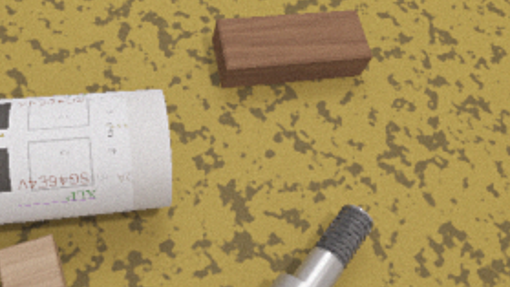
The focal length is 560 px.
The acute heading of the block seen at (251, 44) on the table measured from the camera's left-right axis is 12°.
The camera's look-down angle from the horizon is 64°.
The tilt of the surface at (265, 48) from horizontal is 0°.
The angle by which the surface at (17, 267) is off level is 0°.
